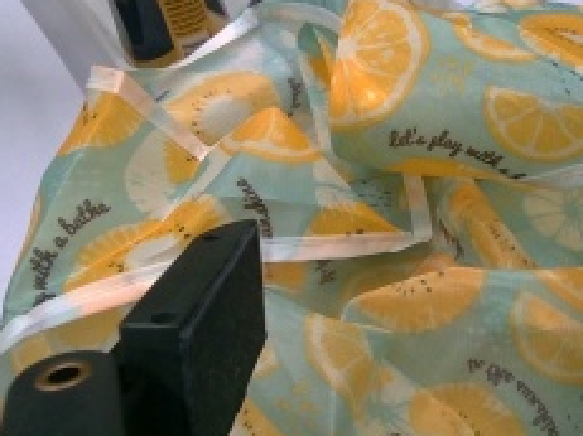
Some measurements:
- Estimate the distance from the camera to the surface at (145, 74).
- Approx. 22.3 centimetres.
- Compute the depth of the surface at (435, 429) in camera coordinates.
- Approx. 14.0 centimetres.
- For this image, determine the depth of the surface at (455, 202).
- Approx. 17.3 centimetres.
